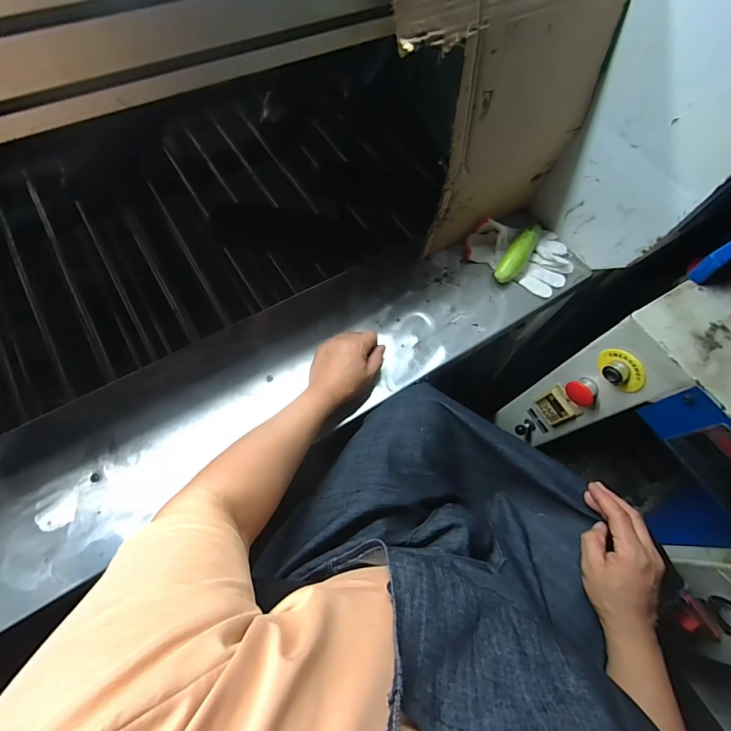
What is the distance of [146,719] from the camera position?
5.40 inches

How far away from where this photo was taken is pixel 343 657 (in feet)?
0.65

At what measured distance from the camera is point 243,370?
0.55 meters

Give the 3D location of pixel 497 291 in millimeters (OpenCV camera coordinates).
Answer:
(229, -128, 636)

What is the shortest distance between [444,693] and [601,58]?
70.3 cm

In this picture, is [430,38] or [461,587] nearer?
[461,587]

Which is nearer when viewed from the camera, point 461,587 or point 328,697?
point 328,697

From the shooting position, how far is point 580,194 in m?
0.61

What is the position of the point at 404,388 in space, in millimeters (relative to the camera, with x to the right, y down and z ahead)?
(58, 34, 548)

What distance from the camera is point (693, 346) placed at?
1.330 ft

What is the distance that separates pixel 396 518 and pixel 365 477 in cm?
6.1

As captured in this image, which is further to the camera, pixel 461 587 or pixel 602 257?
pixel 602 257

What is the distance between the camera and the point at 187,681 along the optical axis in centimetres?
15.4

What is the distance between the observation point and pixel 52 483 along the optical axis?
46.6 centimetres

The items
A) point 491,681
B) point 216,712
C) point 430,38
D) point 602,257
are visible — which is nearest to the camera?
point 216,712

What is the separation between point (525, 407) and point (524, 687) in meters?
0.52

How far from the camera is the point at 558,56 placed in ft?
1.46

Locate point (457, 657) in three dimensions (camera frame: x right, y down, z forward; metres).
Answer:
(0.056, 0.177, 0.222)

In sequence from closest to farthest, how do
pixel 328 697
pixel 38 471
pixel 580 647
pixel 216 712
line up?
pixel 216 712
pixel 328 697
pixel 580 647
pixel 38 471

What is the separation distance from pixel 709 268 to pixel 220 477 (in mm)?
577

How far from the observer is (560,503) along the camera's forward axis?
19.16 inches

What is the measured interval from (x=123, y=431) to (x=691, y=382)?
2.288 feet

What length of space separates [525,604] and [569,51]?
25.04 inches
